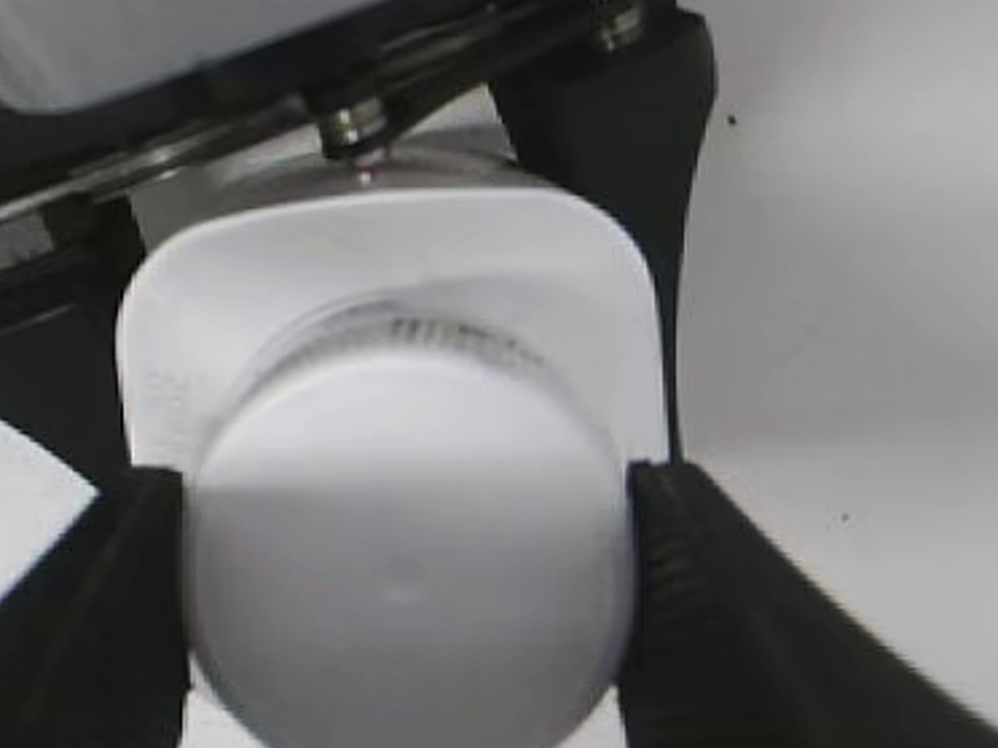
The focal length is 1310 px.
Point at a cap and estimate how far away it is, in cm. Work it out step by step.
Pixel: (395, 593)
Edges: (186, 553), (629, 553)
Size in pixels = 629 - 186 = 443 px
Real size: about 3.7 cm
Depth = focal length * real size / size in pixels = 1310 * 3.7 / 443 = 10.9 cm
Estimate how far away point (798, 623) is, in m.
0.089
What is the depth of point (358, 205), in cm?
13.4
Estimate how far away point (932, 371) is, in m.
0.236
